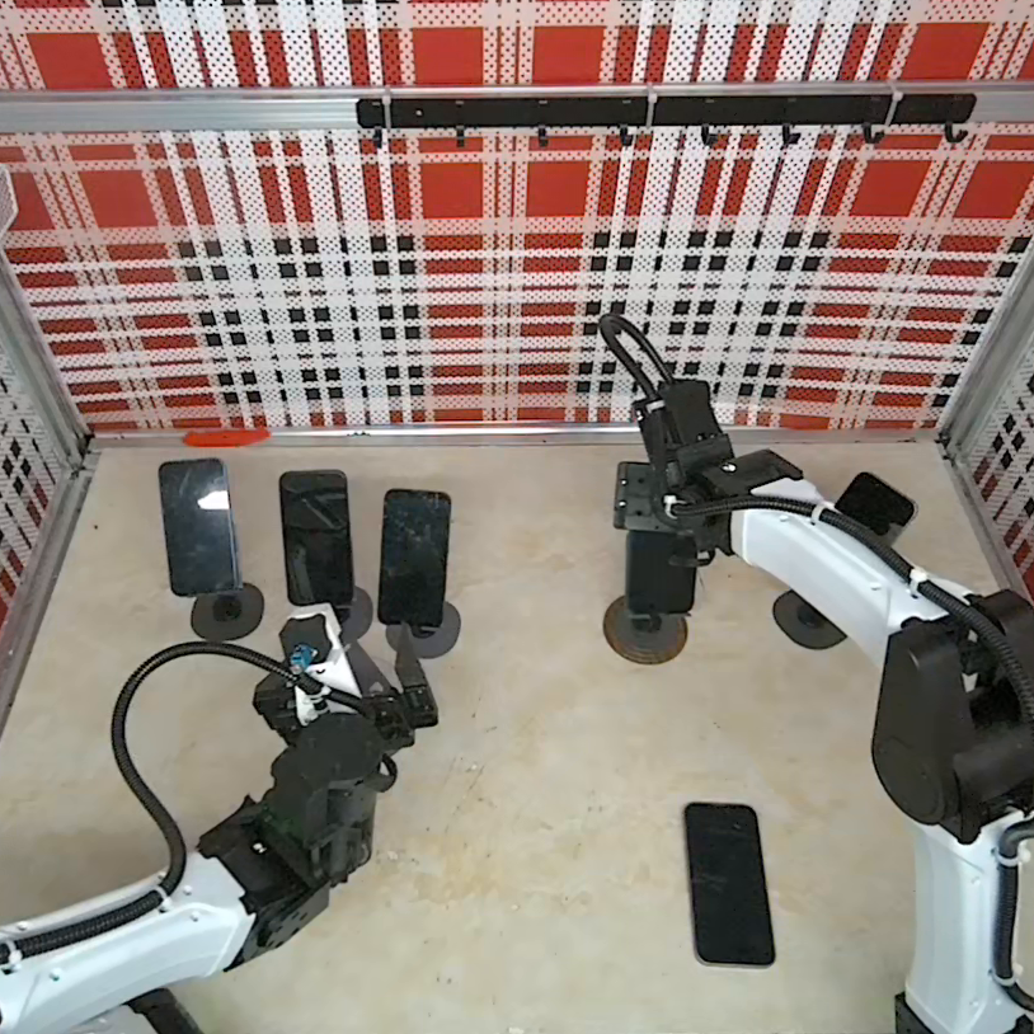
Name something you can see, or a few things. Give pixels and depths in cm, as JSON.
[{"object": "tilted front black phone", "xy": [731, 908], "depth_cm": 84.3}, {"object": "stand", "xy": [220, 615], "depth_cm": 105.2}, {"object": "black phone", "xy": [187, 489], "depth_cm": 99.2}, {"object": "black hook rail", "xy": [872, 112], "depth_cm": 89.4}]
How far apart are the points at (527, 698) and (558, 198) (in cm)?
54.3
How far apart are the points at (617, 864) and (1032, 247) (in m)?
0.822
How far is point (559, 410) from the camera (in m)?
1.271
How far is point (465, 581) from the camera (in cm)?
109.0
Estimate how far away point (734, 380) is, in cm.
123.8
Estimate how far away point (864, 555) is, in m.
0.615
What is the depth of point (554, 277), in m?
1.108
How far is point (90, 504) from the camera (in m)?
1.172
